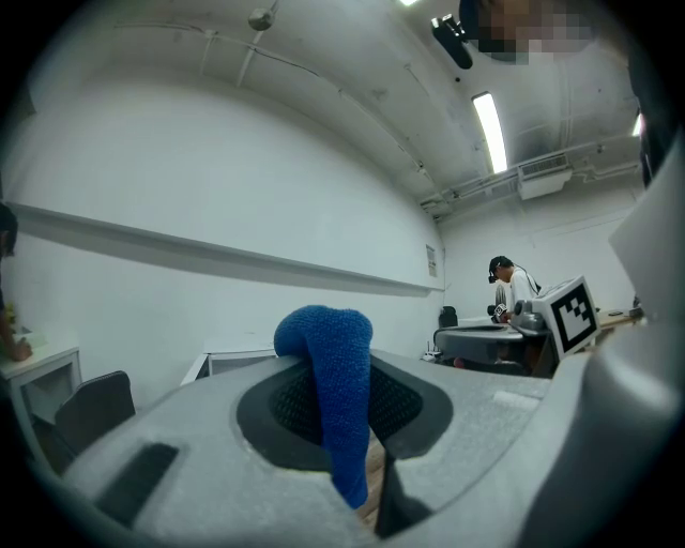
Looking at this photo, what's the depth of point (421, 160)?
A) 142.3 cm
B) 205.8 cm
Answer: B)
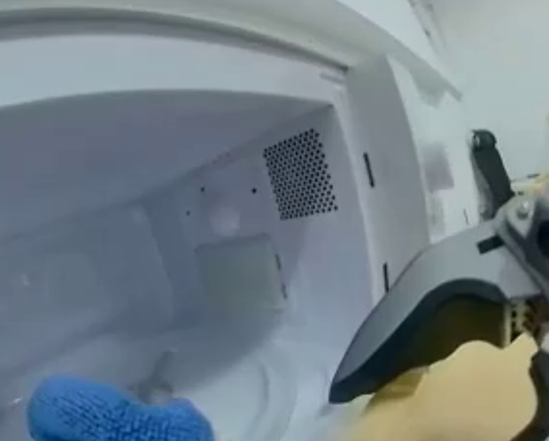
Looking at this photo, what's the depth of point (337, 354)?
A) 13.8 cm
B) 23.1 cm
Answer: B)
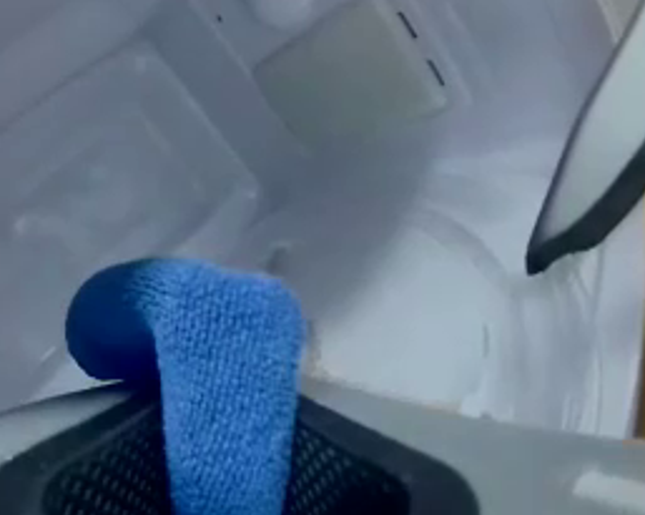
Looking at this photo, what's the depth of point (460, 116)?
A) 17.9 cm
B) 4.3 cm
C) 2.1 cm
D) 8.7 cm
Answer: A)
